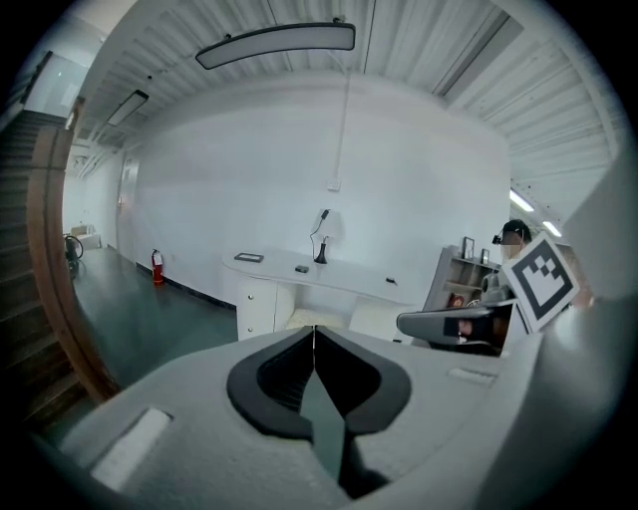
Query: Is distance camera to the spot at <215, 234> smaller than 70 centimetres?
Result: No.
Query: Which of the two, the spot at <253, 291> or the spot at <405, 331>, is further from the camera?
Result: The spot at <253, 291>.
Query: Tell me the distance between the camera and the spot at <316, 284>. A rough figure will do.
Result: 68 centimetres.
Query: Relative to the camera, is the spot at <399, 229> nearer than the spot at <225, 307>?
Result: Yes.
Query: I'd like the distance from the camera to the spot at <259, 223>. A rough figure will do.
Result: 124 centimetres.
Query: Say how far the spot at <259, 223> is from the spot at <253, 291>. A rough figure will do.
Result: 69 centimetres.
